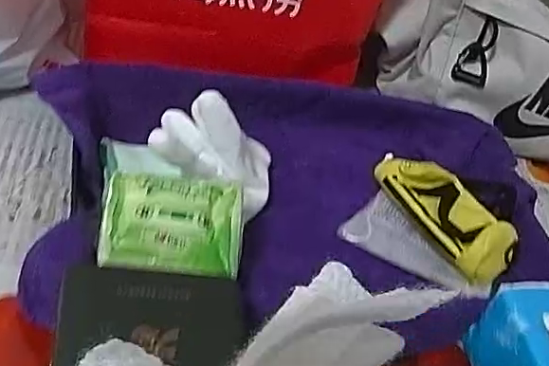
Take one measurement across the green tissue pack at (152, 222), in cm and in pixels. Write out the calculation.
True span ≈ 7.3 cm
Endpoints: (101, 217), (242, 231)
Span in the image = √((242 - 101)² + (231 - 217)²) = 142 px
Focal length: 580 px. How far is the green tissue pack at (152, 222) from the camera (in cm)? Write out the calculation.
Depth = focal length × true span / span in the image = 580 × 7.3 / 142 = 29.8 cm
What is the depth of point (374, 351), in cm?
14.6
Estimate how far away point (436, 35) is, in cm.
44.9
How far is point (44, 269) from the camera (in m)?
0.276
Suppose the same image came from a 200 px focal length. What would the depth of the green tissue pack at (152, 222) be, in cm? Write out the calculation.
Depth = focal length × true span / span in the image = 200 × 7.3 / 142 = 10.3 cm
